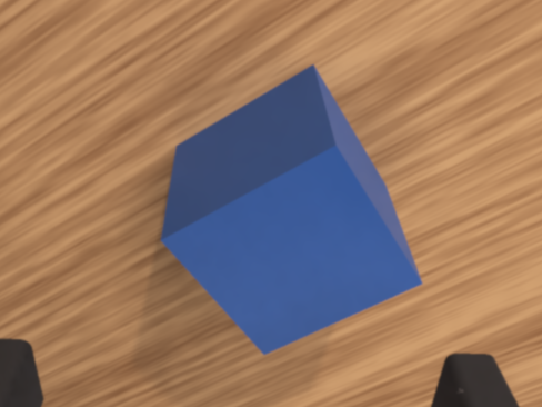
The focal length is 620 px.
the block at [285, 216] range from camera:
12.4cm.
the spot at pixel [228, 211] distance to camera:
12.3cm.
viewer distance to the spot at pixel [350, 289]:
13.6cm.
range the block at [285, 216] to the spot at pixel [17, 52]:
7.6cm.
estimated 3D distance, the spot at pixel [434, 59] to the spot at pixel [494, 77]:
1.6cm.
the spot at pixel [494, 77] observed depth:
15.3cm.
